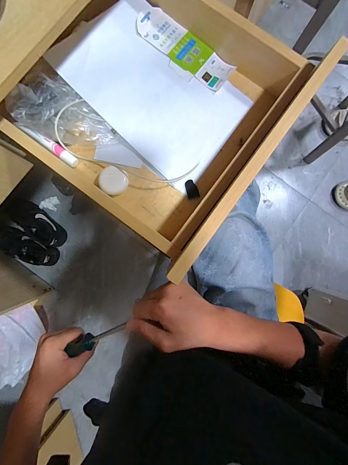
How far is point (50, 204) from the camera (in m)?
0.977
